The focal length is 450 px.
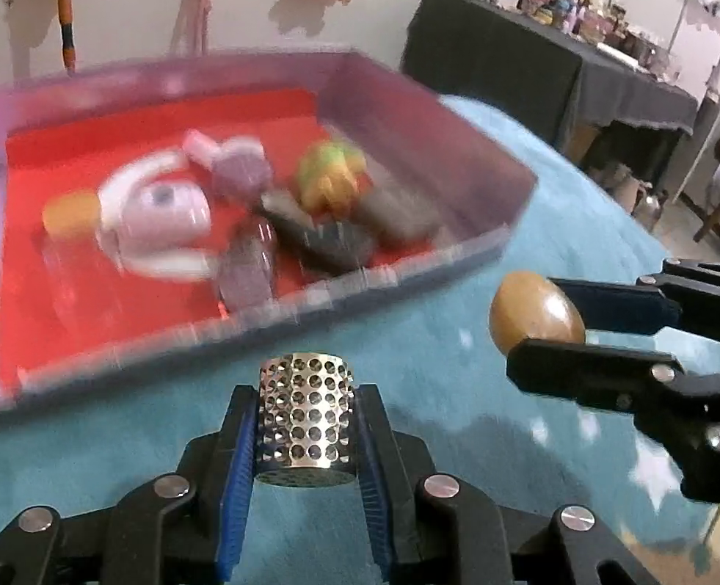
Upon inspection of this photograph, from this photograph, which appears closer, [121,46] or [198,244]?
[198,244]

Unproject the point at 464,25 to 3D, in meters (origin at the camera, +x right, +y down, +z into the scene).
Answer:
(0.354, -0.834, 1.231)

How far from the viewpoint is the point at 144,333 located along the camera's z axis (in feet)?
0.635

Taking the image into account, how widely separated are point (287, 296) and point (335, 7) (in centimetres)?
134.8

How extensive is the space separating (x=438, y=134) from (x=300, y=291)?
16.1 cm

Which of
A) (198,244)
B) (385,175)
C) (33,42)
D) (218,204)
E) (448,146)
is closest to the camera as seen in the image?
(198,244)

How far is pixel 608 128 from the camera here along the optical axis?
1901mm

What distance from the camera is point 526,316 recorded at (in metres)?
0.145

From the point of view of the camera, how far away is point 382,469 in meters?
0.086

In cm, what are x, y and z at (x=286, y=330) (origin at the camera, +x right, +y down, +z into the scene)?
(-3.3, 1.8, 20.6)

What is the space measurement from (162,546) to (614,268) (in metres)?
0.364

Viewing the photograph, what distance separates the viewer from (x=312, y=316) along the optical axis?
0.201 meters

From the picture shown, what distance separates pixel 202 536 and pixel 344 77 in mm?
383

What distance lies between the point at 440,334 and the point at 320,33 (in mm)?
1351

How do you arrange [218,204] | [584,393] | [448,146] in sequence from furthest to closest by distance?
1. [448,146]
2. [218,204]
3. [584,393]

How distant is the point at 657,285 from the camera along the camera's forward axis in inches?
6.01

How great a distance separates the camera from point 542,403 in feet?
0.726

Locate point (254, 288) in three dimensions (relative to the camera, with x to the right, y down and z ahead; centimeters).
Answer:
(-4.8, -0.2, 20.4)

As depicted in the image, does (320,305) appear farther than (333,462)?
Yes

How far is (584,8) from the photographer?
4.731ft

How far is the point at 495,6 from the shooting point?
1.247 m

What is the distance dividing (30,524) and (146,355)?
98 millimetres
